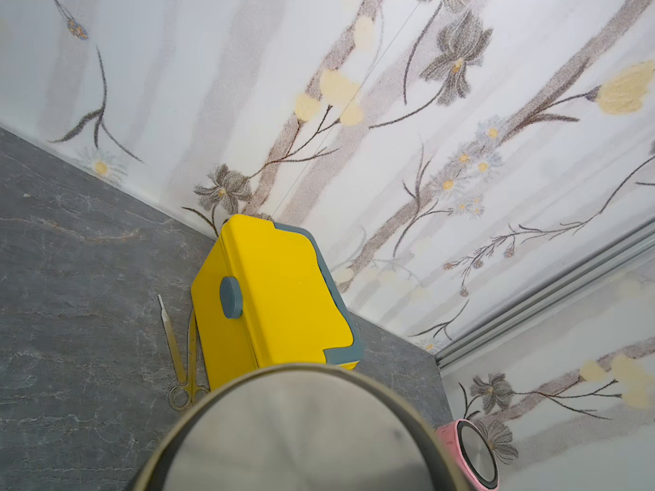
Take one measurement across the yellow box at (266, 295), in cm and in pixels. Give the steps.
Physical size ≈ 19.6 cm
Opposite edges: (194, 307), (335, 285)
Apparent size = √((335 − 194)² + (307 − 285)²) = 143 px
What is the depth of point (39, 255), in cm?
36.9
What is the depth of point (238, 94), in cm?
46.3
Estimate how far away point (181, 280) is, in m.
0.474
